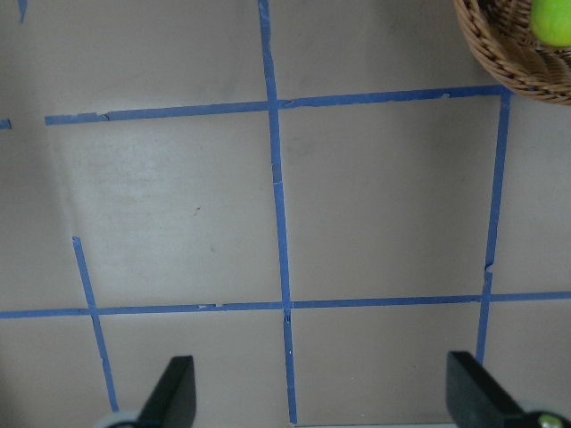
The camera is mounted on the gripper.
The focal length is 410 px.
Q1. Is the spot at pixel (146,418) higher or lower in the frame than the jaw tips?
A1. lower

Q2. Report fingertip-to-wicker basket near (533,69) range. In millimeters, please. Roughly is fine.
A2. 350 millimetres

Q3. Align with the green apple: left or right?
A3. right

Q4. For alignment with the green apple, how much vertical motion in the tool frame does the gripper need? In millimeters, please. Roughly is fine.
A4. up 199 millimetres

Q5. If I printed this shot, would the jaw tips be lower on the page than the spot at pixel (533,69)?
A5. yes

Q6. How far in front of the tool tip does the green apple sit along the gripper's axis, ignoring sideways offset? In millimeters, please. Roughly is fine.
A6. 196 millimetres

